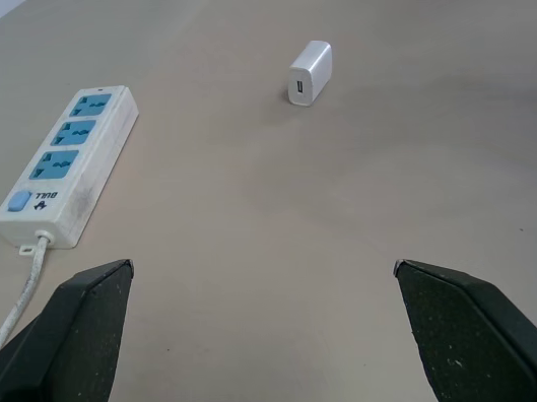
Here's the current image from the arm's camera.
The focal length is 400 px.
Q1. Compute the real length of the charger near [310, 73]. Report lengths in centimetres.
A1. The actual length of the charger near [310, 73] is close to 5.7 cm.

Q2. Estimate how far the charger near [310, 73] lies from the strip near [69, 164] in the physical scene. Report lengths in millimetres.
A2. Straight-line distance, the strip near [69, 164] to the charger near [310, 73]: 204 mm.

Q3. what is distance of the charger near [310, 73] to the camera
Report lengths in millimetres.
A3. From the viewpoint of this photo, the charger near [310, 73] is 326 mm away.

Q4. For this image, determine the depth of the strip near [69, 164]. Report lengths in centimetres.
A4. The camera sees the strip near [69, 164] at a depth of 30.3 cm.

